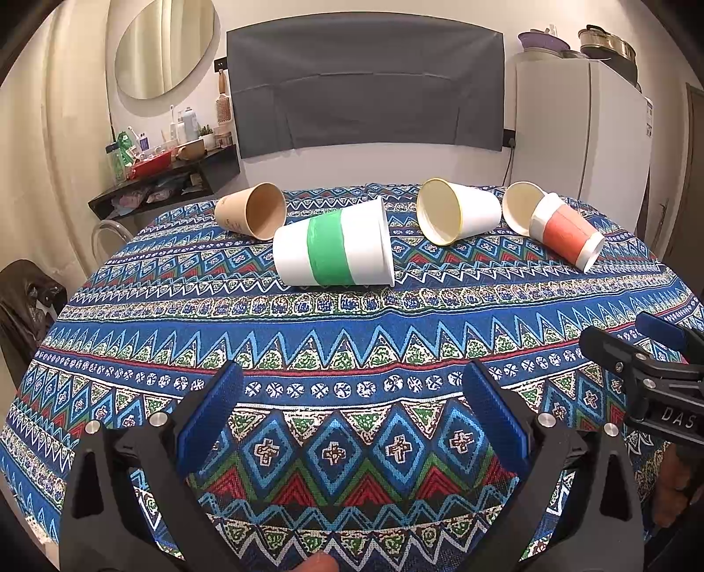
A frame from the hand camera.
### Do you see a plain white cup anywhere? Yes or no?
yes

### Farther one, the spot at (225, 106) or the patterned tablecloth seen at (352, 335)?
The spot at (225, 106).

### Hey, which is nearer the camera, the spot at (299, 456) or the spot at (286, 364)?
The spot at (299, 456).

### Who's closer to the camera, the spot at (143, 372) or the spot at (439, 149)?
That's the spot at (143, 372).

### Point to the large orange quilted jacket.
I can't find the large orange quilted jacket in this picture.

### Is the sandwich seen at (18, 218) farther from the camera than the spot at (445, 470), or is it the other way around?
I don't see any sandwich in this image.

